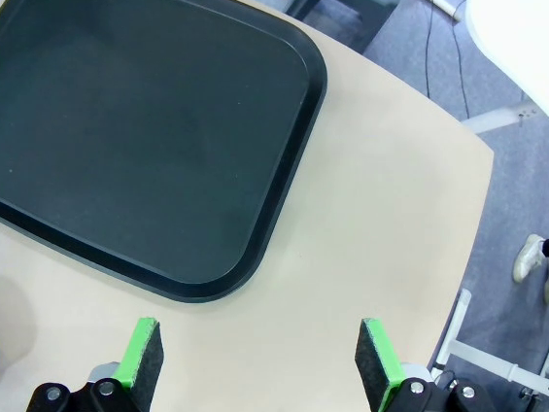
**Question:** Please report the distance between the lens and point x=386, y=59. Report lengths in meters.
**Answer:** It's about 1.34 m away.

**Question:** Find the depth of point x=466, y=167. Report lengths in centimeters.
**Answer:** Looks like 37 cm.

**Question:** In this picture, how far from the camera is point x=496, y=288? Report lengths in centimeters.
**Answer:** Depth: 142 cm.

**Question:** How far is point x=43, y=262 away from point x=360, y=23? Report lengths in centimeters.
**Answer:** About 119 cm apart.

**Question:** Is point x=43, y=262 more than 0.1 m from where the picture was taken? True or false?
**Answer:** True

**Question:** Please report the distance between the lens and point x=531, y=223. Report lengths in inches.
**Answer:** Somewhere near 59 in.

